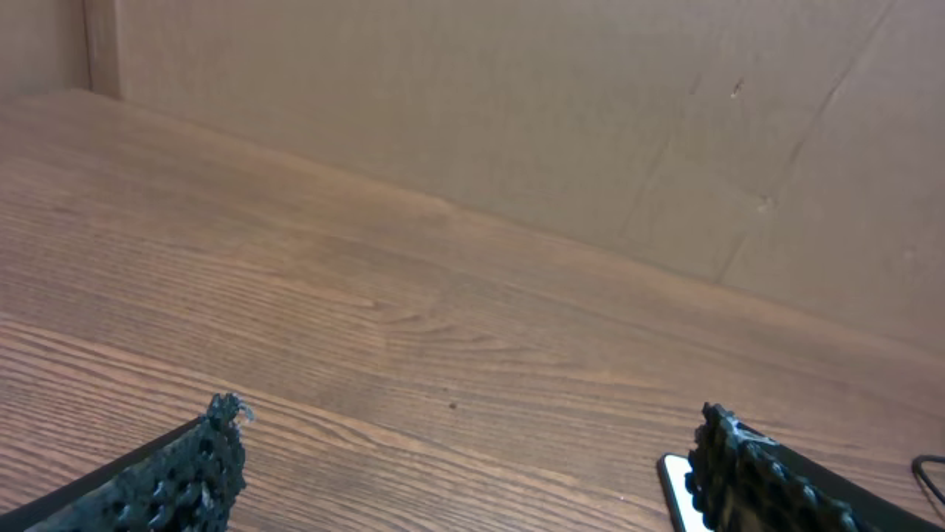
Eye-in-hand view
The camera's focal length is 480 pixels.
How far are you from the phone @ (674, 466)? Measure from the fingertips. 291 millimeters.
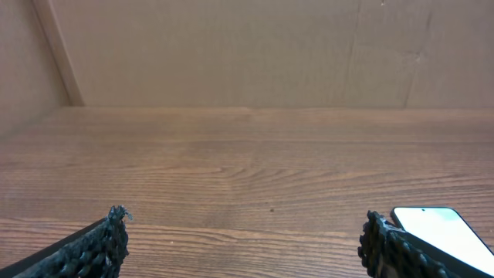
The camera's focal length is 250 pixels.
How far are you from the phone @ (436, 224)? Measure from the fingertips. 305 millimeters.
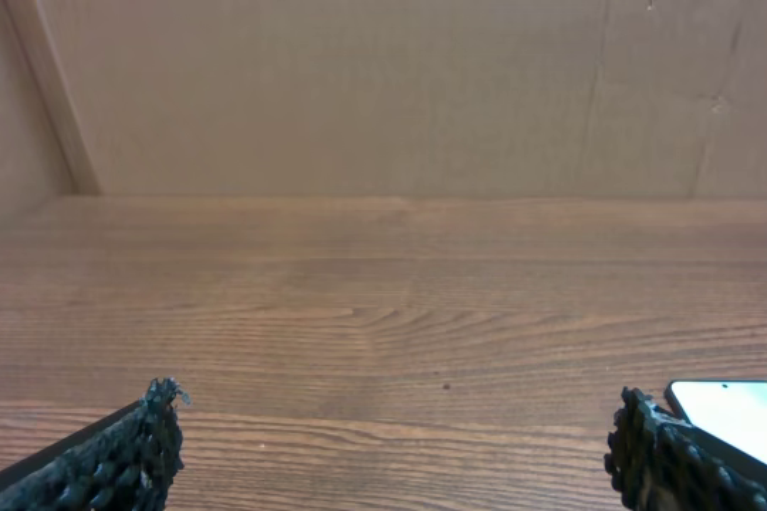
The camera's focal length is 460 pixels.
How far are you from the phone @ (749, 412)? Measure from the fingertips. 305 millimeters.
